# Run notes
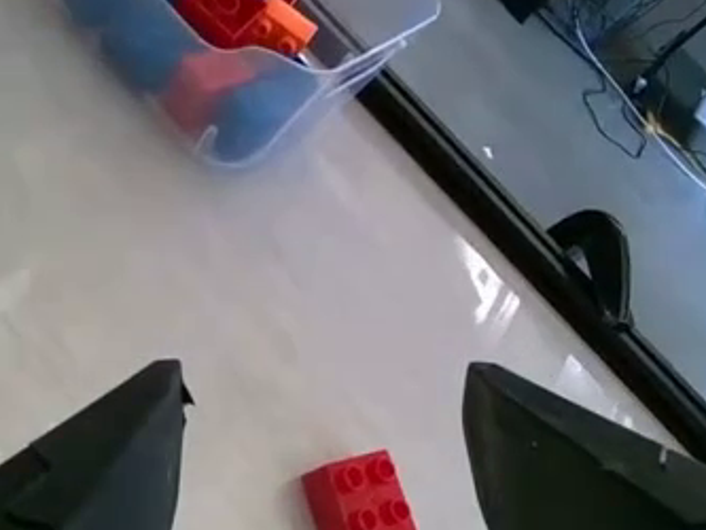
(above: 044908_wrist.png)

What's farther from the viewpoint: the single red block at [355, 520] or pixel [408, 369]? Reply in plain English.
I'd go with pixel [408, 369].
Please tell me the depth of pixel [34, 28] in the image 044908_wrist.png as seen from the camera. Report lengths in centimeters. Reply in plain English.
Roughly 31.4 centimetres.
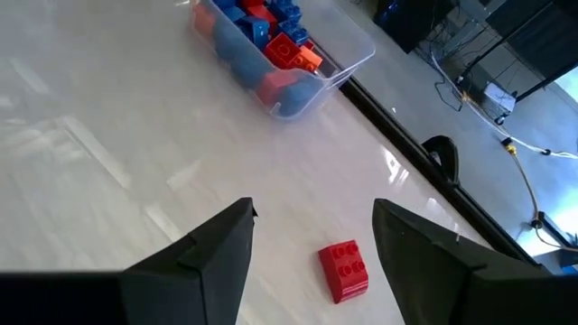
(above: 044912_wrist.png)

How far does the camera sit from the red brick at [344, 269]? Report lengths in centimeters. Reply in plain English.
Somewhere near 26.0 centimetres.
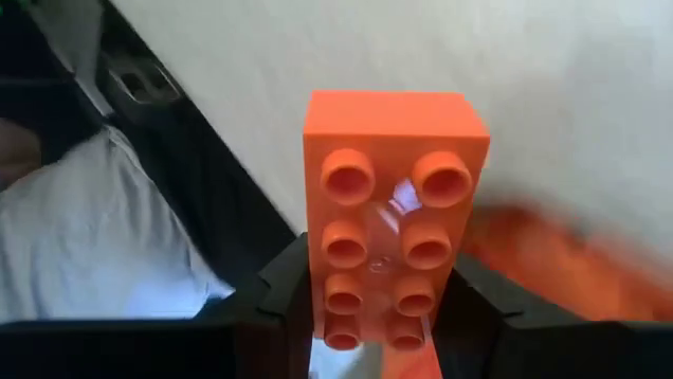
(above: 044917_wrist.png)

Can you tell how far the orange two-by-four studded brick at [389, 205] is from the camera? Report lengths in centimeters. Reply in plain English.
I'd estimate 6.6 centimetres.
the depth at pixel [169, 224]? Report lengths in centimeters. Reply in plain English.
Around 52.0 centimetres.
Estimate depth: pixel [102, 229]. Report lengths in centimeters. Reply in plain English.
I'd say 49.2 centimetres.
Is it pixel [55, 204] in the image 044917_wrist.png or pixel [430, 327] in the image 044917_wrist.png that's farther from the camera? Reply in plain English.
pixel [55, 204] in the image 044917_wrist.png
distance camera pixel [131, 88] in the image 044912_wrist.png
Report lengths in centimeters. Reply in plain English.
It's 27.9 centimetres away.
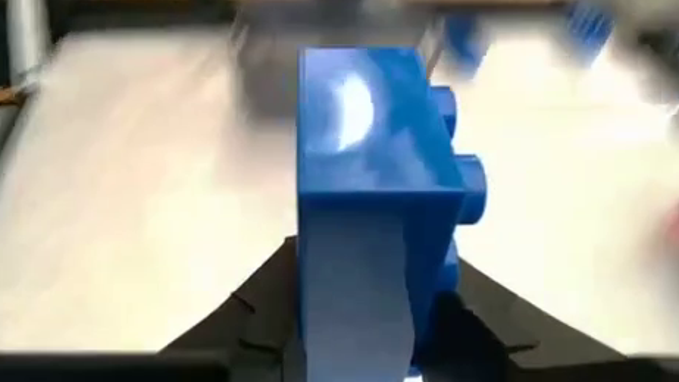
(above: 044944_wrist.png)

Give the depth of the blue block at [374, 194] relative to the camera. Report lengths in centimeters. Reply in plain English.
The blue block at [374, 194] sits about 6.3 centimetres away.
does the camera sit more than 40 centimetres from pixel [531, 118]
yes
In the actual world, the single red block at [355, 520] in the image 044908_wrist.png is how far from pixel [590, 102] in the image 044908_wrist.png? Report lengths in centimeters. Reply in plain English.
Close to 271.9 centimetres.
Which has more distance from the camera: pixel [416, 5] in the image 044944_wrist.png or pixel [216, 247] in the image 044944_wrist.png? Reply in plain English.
It's pixel [416, 5] in the image 044944_wrist.png.
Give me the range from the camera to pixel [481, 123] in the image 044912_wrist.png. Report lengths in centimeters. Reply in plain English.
Estimated at 257.3 centimetres.
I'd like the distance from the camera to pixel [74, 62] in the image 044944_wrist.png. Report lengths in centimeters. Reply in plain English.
54.5 centimetres.
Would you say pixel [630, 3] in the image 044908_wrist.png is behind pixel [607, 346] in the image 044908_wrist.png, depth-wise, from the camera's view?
yes
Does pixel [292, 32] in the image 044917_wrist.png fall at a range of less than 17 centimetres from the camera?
no
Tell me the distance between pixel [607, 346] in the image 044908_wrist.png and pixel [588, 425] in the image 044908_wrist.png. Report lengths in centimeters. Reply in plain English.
Looks like 36.7 centimetres.
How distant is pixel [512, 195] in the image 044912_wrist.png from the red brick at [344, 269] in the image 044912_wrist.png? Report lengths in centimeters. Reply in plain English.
That's roughly 258.6 centimetres.
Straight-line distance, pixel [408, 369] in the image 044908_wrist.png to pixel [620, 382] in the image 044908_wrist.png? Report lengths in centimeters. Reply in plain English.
I get 16.0 centimetres.
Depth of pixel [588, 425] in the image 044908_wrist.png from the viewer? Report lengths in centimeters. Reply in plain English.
Maybe 8.5 centimetres.
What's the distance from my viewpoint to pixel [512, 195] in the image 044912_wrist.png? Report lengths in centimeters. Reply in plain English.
I'd estimate 222.5 centimetres.
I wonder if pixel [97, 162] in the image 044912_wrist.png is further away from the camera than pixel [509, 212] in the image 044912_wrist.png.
no
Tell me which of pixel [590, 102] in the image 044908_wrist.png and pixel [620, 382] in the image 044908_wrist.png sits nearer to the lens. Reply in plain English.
Pixel [620, 382] in the image 044908_wrist.png.
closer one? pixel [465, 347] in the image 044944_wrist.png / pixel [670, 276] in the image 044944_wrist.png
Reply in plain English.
Pixel [465, 347] in the image 044944_wrist.png, by the look of it.
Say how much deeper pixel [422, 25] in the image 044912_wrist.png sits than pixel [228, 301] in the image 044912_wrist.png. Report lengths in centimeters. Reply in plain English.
Approximately 241.5 centimetres.
